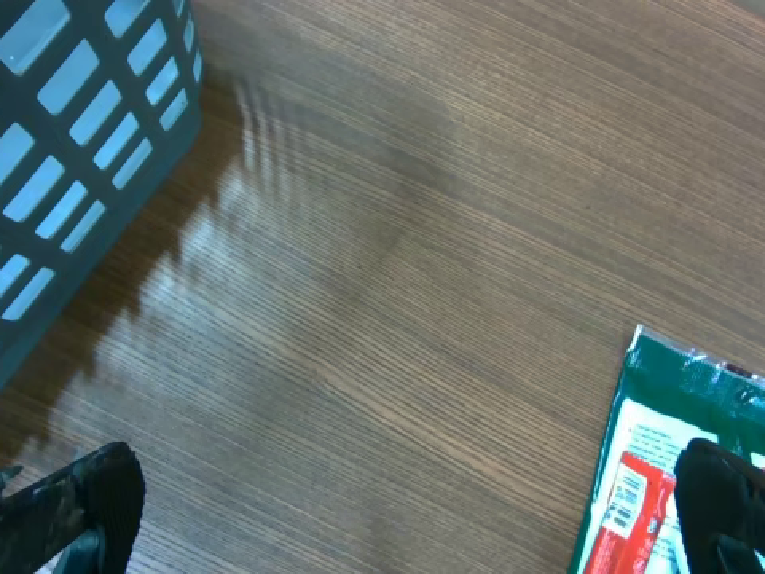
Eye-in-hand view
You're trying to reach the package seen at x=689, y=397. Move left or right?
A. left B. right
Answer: B
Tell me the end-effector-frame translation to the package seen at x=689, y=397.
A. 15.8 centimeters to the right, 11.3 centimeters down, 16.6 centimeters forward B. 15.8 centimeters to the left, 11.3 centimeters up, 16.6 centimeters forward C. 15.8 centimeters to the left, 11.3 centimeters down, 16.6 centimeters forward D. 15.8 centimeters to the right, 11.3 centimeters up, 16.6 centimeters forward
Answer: A
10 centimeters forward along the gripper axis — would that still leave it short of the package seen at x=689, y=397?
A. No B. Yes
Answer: B
